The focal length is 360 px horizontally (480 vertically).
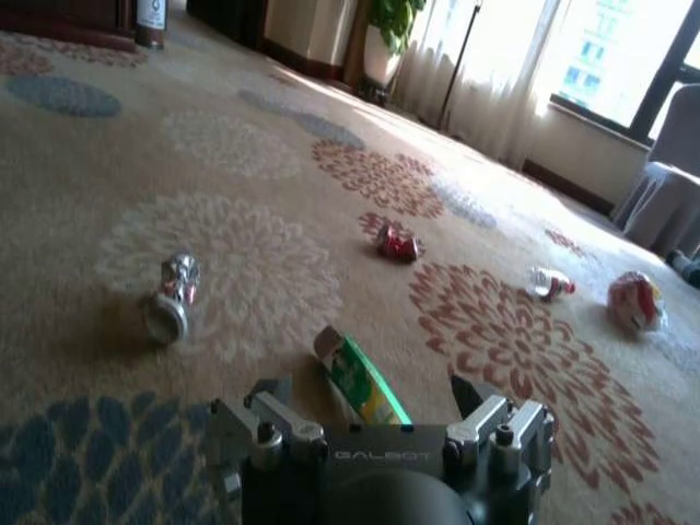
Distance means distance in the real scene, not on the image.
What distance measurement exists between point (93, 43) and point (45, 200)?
1046 mm

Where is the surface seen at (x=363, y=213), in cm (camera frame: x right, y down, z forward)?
(3.3, -12.0, 108.1)

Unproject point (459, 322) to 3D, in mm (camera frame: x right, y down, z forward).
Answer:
(240, 93, 794)

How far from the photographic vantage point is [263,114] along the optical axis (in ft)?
4.947

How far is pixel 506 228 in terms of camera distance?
151.3 centimetres

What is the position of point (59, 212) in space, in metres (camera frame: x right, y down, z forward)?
(-0.499, -0.069, 0.603)

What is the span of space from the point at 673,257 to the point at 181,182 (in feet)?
9.491

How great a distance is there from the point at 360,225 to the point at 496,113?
2.561 metres

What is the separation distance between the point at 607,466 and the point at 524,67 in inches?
115.48

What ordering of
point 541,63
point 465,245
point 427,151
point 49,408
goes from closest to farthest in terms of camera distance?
point 49,408 < point 465,245 < point 427,151 < point 541,63

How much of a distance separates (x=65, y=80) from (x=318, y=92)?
1566 millimetres

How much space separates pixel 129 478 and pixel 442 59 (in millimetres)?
3403

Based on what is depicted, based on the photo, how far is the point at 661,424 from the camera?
76.8 centimetres

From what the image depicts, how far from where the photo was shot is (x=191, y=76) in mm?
1566

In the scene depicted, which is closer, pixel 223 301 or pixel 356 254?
pixel 223 301

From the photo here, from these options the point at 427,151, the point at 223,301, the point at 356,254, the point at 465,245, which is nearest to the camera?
the point at 223,301

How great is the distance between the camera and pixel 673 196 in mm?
2355

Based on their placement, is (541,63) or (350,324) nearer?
(350,324)

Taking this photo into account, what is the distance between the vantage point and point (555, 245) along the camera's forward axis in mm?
1587

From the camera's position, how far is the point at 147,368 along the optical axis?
0.445 metres

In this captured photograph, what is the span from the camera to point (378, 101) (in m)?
2.880

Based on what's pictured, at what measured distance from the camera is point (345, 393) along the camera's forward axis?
503 millimetres

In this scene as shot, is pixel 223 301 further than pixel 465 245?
No
